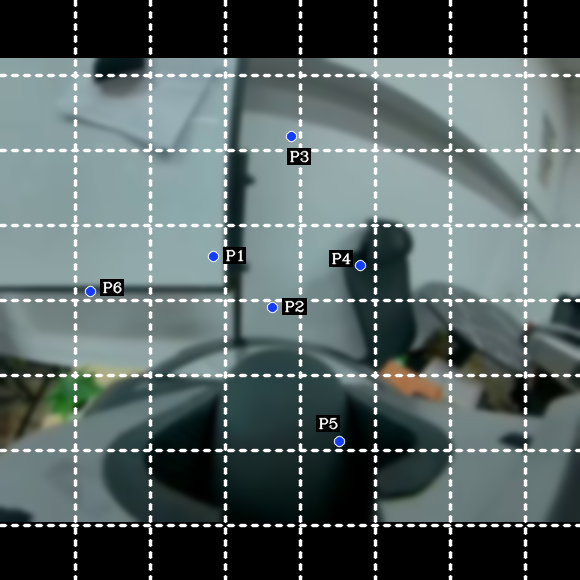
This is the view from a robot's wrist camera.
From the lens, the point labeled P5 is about 8.8cm away.
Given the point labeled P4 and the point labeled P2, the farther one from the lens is the point labeled P2.
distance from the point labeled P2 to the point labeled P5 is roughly 84.8cm
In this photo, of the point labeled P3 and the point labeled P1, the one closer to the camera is the point labeled P1.
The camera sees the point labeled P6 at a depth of 39.0cm.
